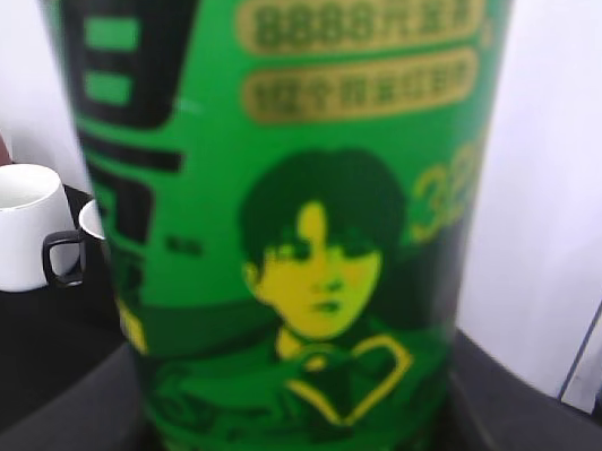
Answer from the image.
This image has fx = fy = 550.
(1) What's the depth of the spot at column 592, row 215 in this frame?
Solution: Measured from the camera, the spot at column 592, row 215 is 37.5 cm away.
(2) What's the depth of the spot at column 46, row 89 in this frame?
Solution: Measured from the camera, the spot at column 46, row 89 is 61.0 cm away.
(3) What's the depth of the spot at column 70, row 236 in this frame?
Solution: Measured from the camera, the spot at column 70, row 236 is 47.0 cm away.
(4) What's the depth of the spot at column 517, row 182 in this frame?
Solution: Measured from the camera, the spot at column 517, row 182 is 39.2 cm away.
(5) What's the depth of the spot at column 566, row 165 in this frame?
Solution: Measured from the camera, the spot at column 566, row 165 is 37.0 cm away.
